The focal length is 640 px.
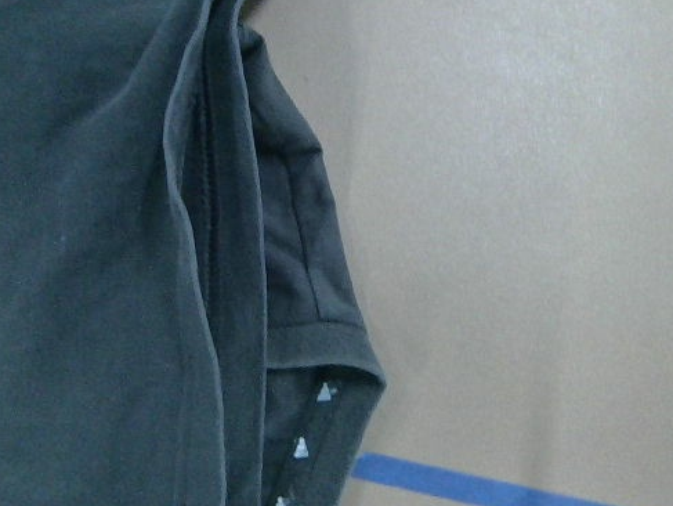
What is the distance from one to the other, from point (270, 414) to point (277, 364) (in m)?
0.018

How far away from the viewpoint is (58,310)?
21.7 cm

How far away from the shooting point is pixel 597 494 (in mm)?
231

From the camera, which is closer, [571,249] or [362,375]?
[362,375]

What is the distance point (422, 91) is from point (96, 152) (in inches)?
4.97

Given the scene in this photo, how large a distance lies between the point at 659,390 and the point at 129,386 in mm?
190

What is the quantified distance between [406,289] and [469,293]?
0.023m

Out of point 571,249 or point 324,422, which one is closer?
point 324,422

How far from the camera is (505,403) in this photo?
0.770ft

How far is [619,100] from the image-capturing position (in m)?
0.259

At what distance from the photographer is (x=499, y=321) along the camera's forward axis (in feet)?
0.787

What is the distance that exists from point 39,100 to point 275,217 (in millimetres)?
97

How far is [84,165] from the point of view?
22.5 cm

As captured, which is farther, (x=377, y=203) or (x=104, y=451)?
(x=377, y=203)

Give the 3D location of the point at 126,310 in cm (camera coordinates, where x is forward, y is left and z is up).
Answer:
(21.9, 7.3, -2.0)

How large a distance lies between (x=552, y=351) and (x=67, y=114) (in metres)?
0.198

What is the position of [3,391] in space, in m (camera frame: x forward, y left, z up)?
(0.212, 0.114, -0.048)

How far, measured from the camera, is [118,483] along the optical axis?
0.211 meters

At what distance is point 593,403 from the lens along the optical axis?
9.33 inches

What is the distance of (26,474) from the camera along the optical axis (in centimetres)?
20.9

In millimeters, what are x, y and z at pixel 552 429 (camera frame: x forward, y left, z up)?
(234, -77, -63)
